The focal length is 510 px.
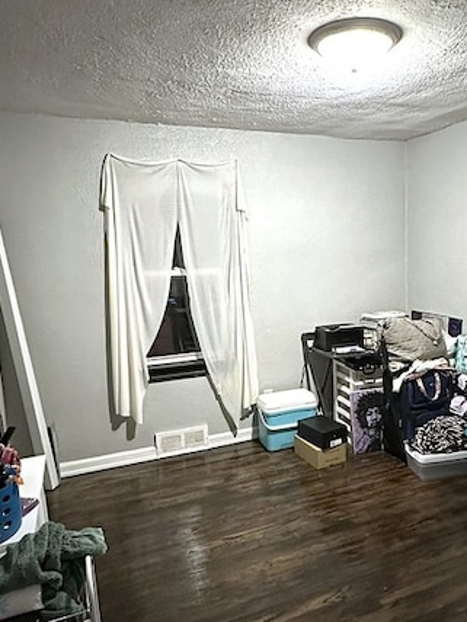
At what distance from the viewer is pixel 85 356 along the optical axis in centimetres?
366

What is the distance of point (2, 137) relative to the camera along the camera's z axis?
3.34 meters

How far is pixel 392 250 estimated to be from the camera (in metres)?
4.34

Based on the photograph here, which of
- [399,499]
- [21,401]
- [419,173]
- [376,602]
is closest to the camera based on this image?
[376,602]

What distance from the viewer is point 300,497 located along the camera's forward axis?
10.0 ft

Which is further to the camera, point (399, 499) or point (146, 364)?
point (146, 364)

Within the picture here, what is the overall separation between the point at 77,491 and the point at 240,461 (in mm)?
1085

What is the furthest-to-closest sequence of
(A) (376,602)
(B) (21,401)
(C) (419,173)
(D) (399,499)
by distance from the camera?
(C) (419,173)
(B) (21,401)
(D) (399,499)
(A) (376,602)

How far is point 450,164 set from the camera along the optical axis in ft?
12.4

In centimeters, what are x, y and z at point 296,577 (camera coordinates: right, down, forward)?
(30, 124, 233)

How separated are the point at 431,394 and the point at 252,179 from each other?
6.72 ft

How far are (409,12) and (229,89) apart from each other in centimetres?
116

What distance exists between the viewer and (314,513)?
2.86 metres

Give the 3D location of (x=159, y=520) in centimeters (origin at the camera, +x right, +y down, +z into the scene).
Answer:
(-40, 120, 298)

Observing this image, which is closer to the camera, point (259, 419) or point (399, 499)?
point (399, 499)

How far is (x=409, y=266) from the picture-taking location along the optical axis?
14.3 feet

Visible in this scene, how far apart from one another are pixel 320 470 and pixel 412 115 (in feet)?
8.27

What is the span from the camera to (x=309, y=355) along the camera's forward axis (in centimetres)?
407

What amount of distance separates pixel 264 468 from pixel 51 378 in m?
1.57

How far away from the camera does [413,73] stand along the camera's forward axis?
8.30ft

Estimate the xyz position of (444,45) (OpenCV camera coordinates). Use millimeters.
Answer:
(954, -1191, 2194)

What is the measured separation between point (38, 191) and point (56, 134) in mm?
380

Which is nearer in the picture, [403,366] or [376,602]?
[376,602]
